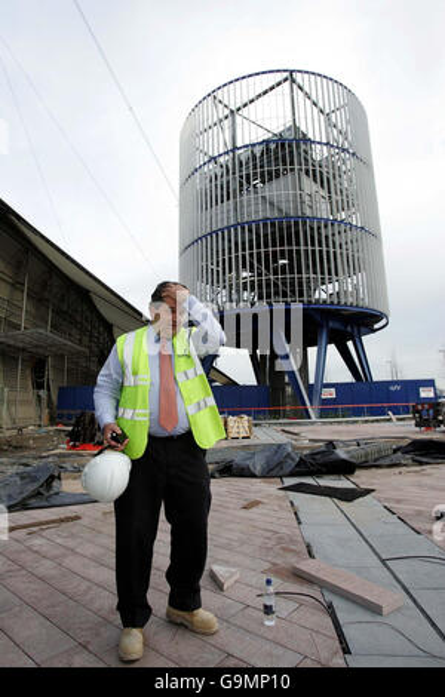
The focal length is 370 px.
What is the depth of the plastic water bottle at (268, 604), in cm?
196.1
